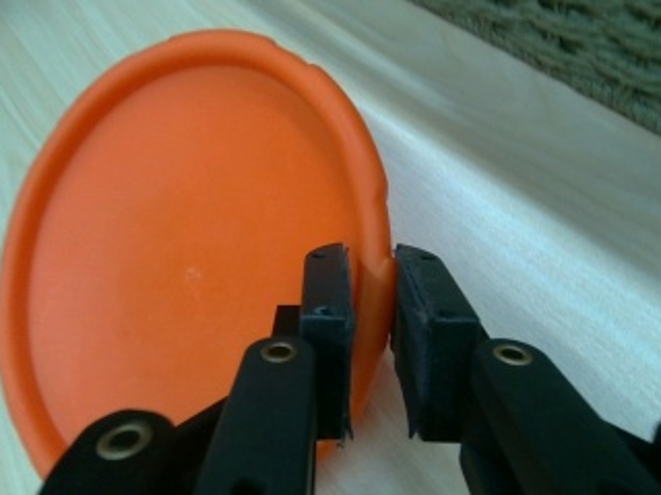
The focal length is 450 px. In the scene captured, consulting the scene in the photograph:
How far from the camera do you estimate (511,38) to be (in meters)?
0.159

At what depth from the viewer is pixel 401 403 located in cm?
12.8

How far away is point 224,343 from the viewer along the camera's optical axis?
0.425 feet

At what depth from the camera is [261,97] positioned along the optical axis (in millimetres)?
149

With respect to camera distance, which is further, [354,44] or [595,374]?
[354,44]

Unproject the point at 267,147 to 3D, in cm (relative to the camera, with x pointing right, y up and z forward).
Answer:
(-2.0, 3.2, 14.5)

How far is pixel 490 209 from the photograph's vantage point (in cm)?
14.5

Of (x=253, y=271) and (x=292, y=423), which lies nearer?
(x=292, y=423)

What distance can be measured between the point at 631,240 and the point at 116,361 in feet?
0.532

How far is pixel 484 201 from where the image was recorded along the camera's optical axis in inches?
5.78

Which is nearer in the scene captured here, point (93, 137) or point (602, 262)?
point (602, 262)

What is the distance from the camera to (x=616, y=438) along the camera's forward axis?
51 millimetres

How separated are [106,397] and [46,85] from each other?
0.185 metres

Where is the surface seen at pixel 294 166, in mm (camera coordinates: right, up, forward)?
(-11, 25, 137)

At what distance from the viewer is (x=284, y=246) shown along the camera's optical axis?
131 millimetres

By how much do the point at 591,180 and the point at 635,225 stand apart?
0.061 feet

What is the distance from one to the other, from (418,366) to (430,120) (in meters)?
0.113
